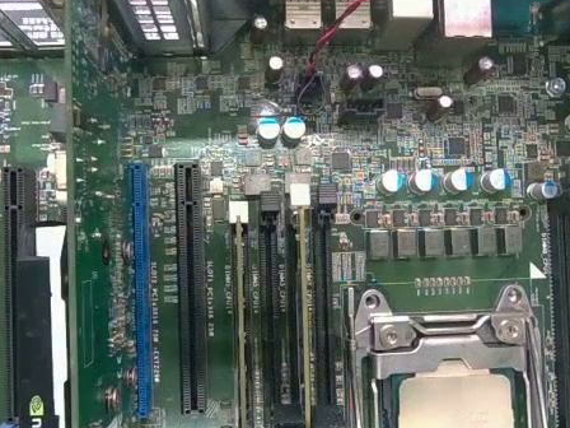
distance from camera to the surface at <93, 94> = 0.13 m
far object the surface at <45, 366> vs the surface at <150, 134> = The surface at <150, 134>
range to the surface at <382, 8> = 0.18 m
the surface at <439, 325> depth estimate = 0.19 m
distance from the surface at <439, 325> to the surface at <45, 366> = 0.14 m
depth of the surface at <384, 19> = 0.18 m
